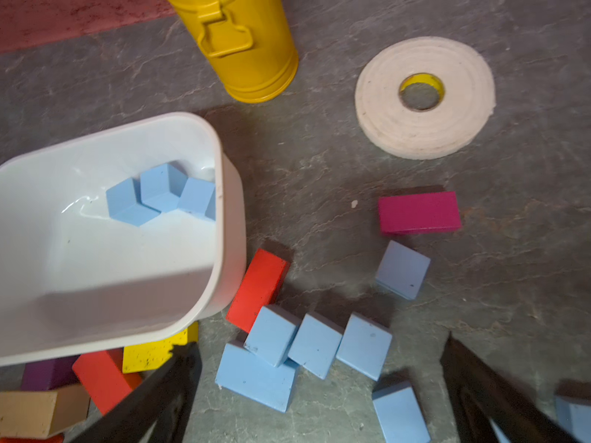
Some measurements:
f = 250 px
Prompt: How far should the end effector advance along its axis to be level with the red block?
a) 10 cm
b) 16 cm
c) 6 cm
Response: a

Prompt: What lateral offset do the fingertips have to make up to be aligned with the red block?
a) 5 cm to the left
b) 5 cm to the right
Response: a

